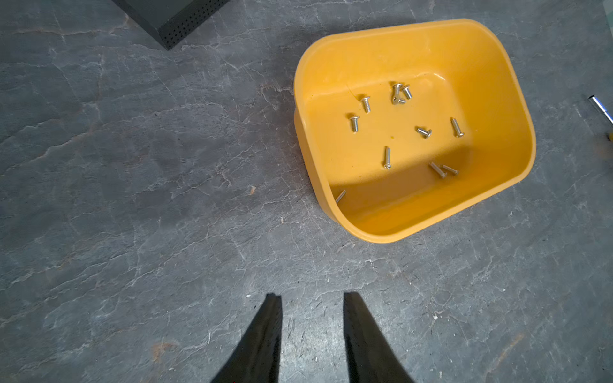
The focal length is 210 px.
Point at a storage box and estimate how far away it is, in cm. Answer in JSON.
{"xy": [491, 99], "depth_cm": 25.2}
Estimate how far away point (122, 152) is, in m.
0.183
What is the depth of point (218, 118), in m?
0.207
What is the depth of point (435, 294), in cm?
24.5
